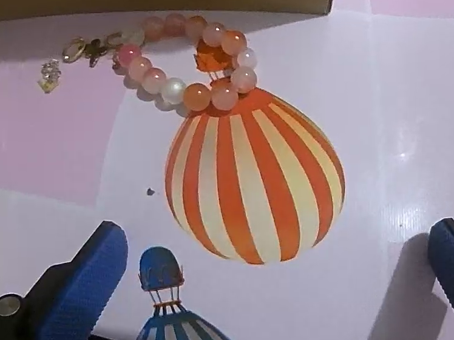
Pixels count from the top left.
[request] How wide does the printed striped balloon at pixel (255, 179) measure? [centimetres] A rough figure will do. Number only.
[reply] 6
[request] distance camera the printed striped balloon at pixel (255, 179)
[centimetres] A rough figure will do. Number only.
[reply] 12
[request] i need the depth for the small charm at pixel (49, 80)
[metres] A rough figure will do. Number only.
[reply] 0.14
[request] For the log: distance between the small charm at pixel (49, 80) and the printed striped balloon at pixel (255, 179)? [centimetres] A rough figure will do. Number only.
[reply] 10
